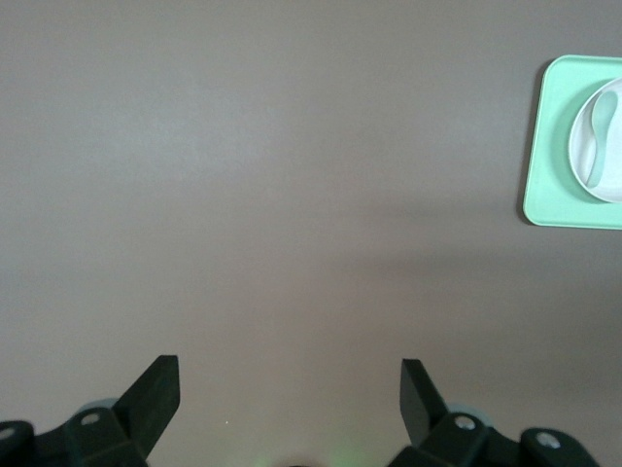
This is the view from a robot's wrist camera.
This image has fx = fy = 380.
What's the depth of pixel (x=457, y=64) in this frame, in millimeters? 589
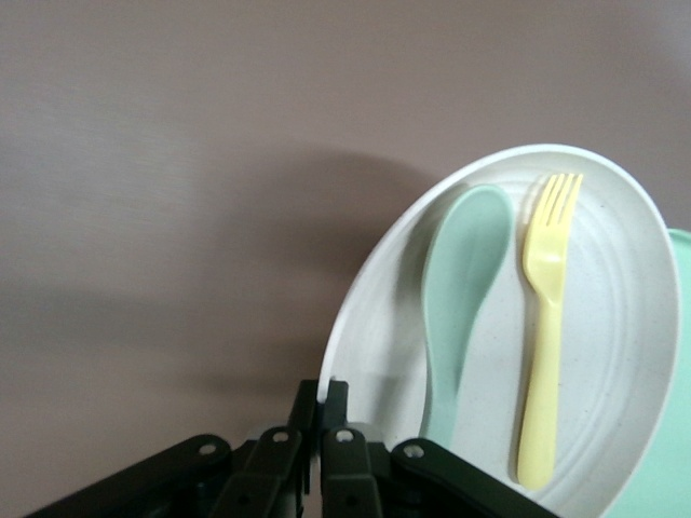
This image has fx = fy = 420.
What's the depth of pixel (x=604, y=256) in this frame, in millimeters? 216
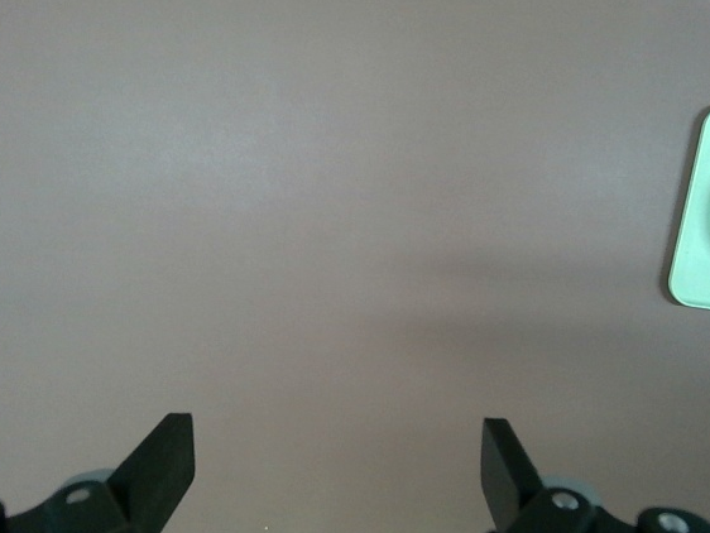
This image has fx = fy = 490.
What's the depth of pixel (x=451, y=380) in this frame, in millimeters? 664
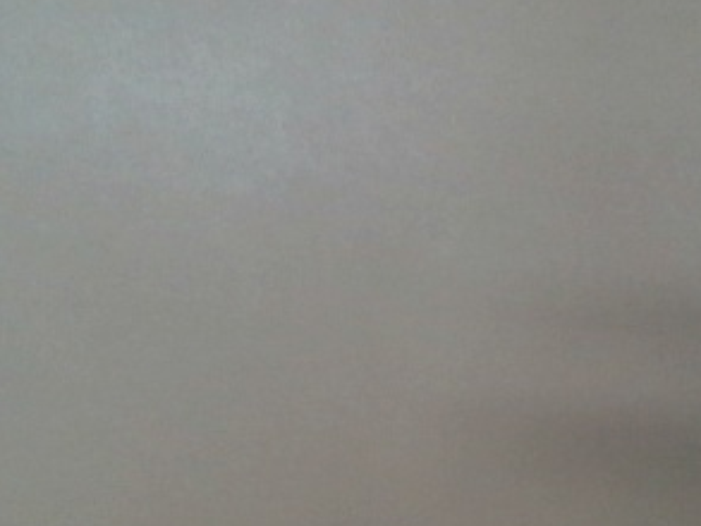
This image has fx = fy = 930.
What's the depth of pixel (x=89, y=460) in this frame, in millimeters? 685
